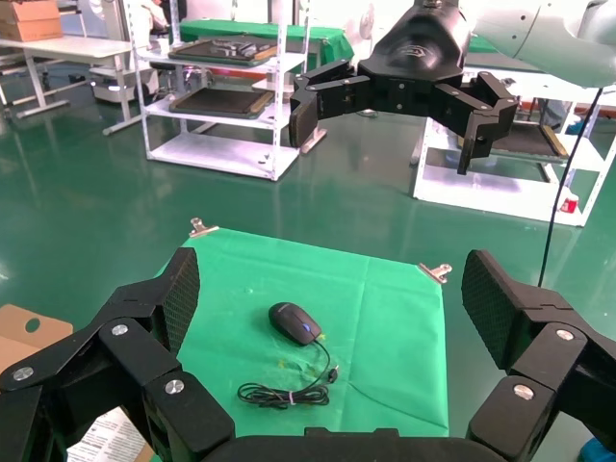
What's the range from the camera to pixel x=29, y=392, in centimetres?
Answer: Roughly 8.5 centimetres from the viewpoint.
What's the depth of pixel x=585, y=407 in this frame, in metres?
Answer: Somewhere near 0.102 metres.
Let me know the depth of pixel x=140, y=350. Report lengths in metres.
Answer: I'd say 0.096 metres.
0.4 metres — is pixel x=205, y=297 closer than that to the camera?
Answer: no
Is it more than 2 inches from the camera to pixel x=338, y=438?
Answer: yes
